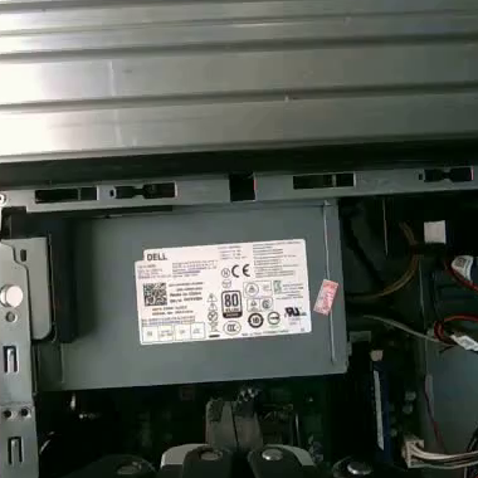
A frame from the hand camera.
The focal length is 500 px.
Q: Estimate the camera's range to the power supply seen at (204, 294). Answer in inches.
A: Somewhere near 8.8 in.
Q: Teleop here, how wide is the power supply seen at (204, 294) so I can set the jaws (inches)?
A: About 3.0 in, judging by the image.
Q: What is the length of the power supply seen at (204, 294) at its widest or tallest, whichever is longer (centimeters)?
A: 11.9 cm or so.
